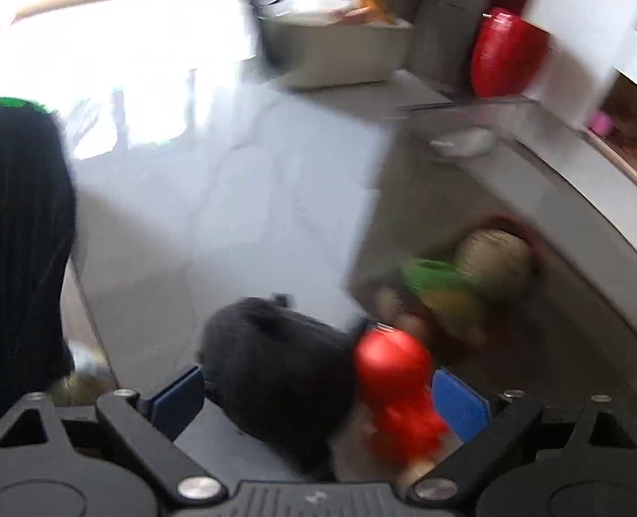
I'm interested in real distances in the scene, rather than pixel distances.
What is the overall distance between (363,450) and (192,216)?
7.62 inches

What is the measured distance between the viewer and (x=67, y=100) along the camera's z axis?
1.185ft

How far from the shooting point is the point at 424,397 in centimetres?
16.6

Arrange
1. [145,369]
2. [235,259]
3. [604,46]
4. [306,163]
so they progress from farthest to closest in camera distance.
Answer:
[604,46] > [306,163] > [235,259] > [145,369]

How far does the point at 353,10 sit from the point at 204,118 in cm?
23.7

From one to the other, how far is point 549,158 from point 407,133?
158.5 centimetres

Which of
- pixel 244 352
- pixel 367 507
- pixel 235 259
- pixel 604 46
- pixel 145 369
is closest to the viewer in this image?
pixel 367 507

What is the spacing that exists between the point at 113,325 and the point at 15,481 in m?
0.179

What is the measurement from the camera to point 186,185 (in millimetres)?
300

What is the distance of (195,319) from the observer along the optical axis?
0.226 m

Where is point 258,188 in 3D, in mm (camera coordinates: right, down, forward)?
(-47, -56, 315)

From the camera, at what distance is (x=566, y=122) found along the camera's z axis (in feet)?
4.289

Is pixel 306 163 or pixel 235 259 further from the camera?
pixel 306 163

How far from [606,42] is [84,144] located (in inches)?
63.86

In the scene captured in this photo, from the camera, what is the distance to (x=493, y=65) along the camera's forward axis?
119.3 centimetres

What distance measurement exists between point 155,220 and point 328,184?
5.74 inches

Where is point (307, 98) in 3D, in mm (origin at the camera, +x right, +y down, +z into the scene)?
(-13, -186, 443)

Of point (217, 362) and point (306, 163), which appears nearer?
point (217, 362)

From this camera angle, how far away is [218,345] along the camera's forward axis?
0.500 ft

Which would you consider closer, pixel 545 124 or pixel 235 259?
pixel 235 259

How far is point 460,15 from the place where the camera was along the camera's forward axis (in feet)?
4.738

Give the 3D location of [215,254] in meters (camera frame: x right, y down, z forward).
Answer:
(-0.068, -0.003, 0.261)

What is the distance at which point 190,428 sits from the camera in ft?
0.600
